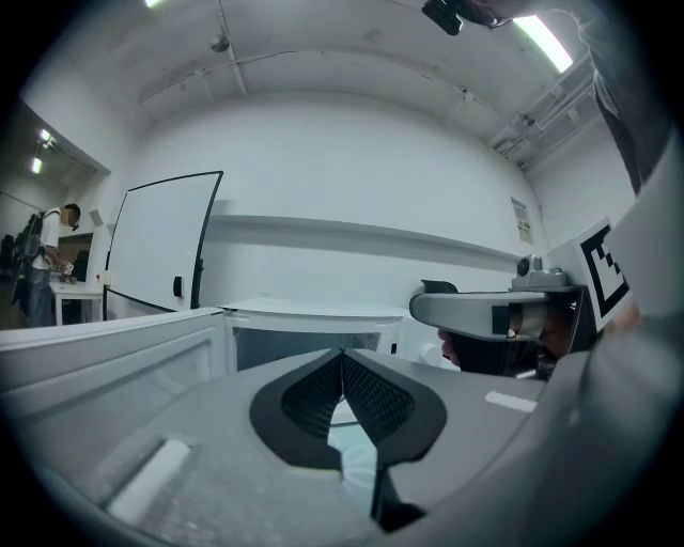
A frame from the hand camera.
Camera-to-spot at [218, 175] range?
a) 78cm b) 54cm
a)

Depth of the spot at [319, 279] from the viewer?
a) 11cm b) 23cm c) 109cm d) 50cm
c)

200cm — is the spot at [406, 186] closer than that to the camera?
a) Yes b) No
a)

